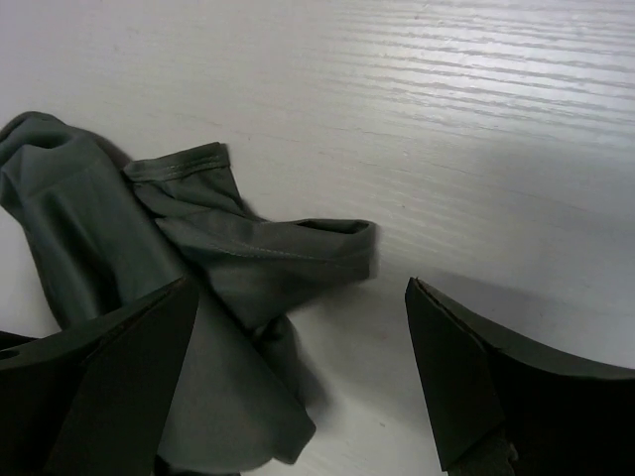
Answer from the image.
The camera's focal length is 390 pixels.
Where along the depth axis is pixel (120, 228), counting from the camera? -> 8.6 in.
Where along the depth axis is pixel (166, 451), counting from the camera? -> 7.8 in.
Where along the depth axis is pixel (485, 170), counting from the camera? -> 6.2 in.
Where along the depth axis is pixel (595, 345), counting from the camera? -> 6.1 in.
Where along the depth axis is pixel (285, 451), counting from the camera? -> 7.6 in.
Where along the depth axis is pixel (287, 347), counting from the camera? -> 8.5 in.
